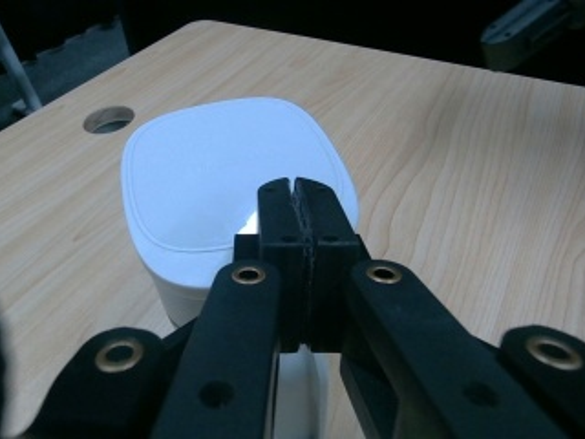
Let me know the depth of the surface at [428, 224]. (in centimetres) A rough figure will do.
28
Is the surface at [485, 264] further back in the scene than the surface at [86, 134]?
No
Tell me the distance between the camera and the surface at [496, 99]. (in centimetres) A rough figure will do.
39
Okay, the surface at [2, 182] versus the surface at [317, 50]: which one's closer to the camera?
surface at [2, 182]
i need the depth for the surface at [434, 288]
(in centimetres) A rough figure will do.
24
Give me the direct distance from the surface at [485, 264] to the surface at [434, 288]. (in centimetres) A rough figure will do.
4
